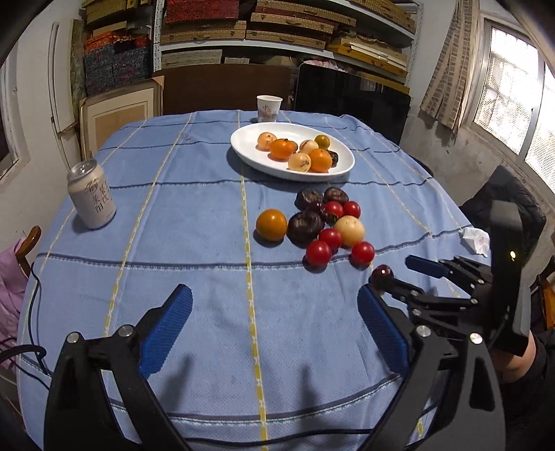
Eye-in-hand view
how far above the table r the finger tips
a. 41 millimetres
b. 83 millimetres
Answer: b
